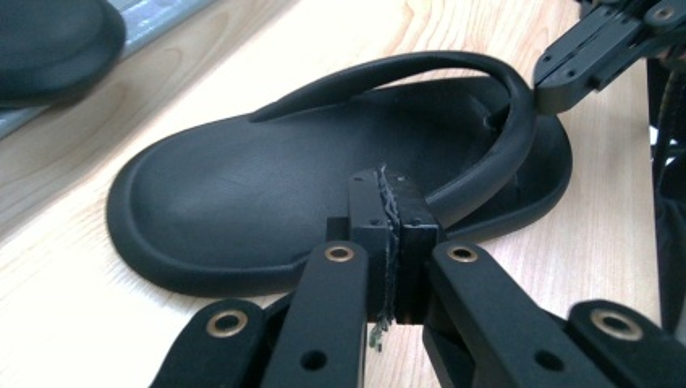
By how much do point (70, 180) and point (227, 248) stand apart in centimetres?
8.8

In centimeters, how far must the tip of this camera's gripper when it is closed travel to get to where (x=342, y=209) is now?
5.8

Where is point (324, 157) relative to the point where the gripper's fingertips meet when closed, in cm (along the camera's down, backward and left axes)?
(-2.7, -7.1, 1.9)

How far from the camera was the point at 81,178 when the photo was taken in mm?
165

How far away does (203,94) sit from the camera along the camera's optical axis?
20.8cm

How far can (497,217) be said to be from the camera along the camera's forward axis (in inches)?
7.68

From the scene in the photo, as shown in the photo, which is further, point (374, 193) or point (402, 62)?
point (402, 62)

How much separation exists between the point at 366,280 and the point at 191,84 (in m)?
0.190

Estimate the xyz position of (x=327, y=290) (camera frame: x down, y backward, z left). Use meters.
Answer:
(0.017, -0.063, 0.003)

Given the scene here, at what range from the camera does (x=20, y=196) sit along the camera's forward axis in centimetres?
15.5

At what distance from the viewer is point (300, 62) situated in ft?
0.796

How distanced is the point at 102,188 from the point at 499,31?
1.158 ft

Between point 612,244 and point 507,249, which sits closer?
point 507,249

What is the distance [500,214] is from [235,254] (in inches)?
5.64

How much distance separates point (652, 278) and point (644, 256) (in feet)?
0.054

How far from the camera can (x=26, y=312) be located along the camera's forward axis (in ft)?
0.445

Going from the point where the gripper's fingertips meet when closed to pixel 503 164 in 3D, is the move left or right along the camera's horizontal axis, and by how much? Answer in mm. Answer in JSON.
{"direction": "right", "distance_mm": 57}

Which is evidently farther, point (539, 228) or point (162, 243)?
point (539, 228)

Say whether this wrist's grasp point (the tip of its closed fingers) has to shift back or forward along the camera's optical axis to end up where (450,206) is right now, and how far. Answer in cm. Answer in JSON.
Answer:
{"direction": "forward", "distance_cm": 3.3}

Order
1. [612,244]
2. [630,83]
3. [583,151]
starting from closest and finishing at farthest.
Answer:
[612,244], [583,151], [630,83]

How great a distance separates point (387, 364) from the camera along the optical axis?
0.534ft

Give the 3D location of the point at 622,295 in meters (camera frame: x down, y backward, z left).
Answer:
(0.065, -0.222, -0.178)

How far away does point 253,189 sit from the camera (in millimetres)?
166

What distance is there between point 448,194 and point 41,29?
19.1 centimetres

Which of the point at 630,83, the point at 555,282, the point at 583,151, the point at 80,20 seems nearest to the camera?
the point at 80,20

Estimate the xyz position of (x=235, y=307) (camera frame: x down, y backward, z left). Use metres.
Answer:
(0.020, -0.062, 0.019)

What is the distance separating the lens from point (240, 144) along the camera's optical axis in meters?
0.177
